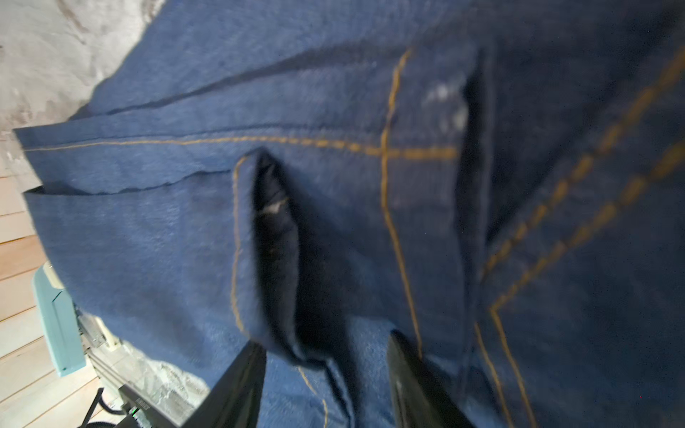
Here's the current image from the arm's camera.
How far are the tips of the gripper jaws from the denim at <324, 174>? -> Roughly 6.4 cm
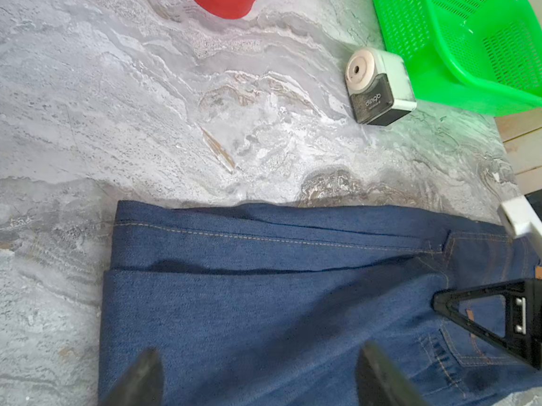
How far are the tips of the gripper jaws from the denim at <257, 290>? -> Roughly 17.7 cm
